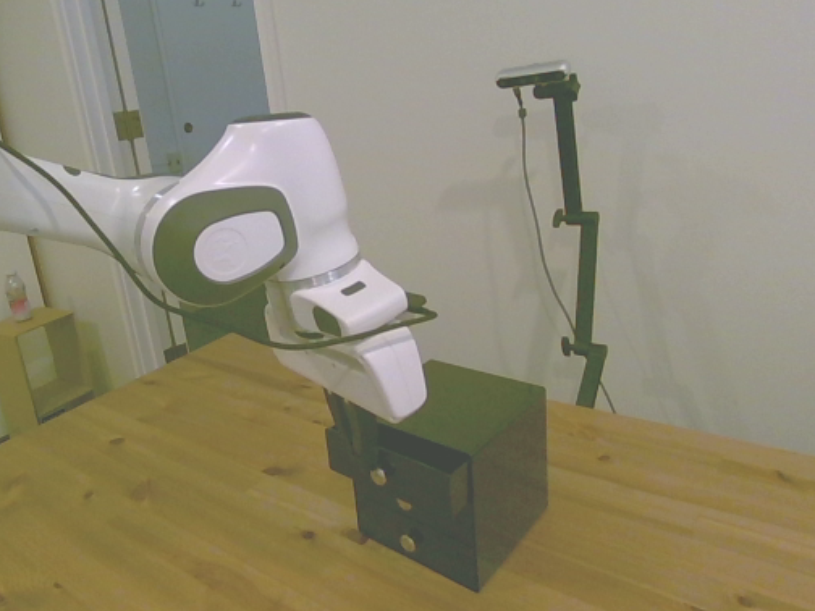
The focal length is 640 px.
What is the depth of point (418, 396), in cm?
51.1
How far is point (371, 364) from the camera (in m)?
0.492
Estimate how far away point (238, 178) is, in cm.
47.4
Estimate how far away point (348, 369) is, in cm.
53.9
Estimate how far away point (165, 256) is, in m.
0.449
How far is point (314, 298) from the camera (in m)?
0.511
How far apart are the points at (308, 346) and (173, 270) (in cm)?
17.9
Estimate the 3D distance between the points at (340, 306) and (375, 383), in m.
0.070
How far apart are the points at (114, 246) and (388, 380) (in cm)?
25.6
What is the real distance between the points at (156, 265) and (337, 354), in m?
0.180
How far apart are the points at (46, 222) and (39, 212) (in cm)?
0.9
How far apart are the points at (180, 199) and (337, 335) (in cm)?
15.8
